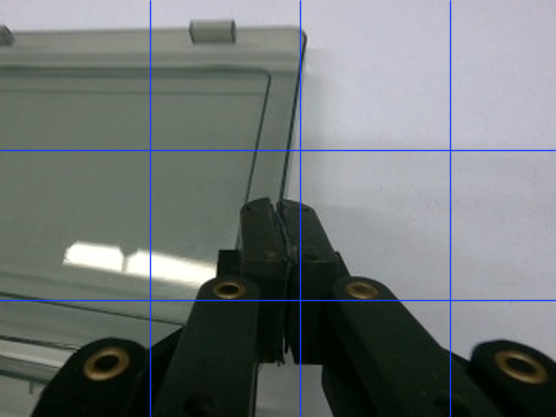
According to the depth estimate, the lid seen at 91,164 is 16 cm from the camera.
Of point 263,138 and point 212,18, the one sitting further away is point 212,18.
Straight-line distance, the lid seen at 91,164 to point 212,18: 10 cm.
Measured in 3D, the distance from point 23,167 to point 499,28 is 22 cm.
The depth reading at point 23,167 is 16 cm.
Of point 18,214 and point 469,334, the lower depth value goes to point 469,334.
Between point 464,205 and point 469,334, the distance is 4 cm.
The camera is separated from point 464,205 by 14 cm.
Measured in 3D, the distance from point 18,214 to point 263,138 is 11 cm.
